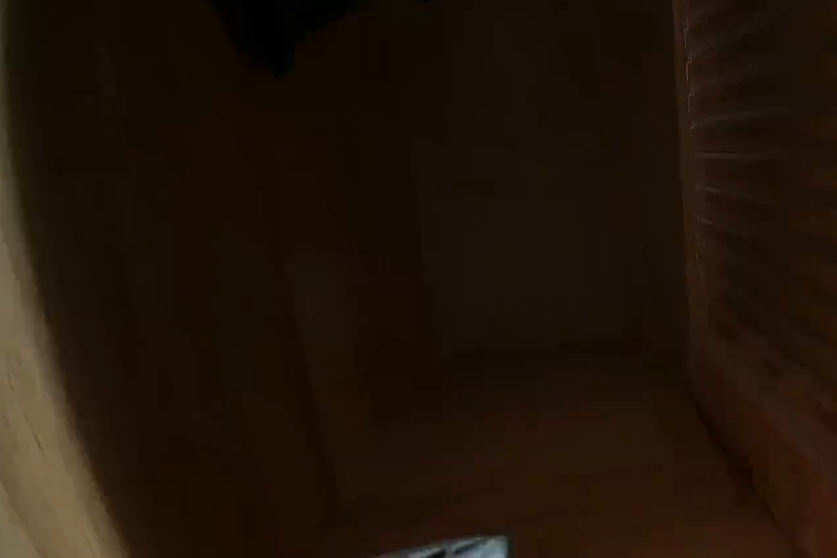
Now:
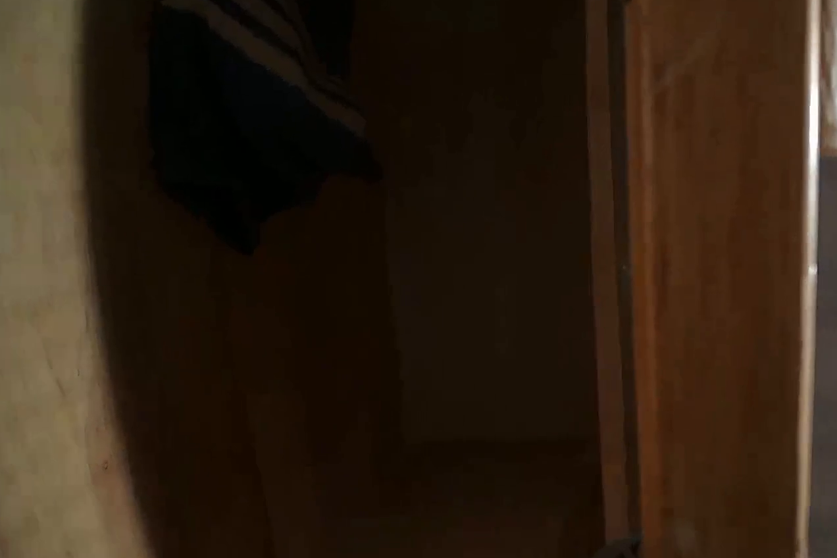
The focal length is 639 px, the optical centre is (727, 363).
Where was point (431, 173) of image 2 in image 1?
[449, 39]
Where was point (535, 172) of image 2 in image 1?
[568, 34]
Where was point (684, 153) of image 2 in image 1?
moved
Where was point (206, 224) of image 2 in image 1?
[234, 28]
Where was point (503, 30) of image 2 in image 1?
out of view
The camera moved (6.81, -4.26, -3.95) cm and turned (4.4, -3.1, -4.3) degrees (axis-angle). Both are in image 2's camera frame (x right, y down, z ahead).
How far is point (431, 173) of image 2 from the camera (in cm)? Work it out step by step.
Match in image 1: (449, 39)
Lens distortion: too large to triangulate
Depth by eye ≈ 40.2 cm
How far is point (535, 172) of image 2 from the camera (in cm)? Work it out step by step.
Match in image 1: (568, 34)
Lens distortion: too large to triangulate
Depth by eye ≈ 41.6 cm
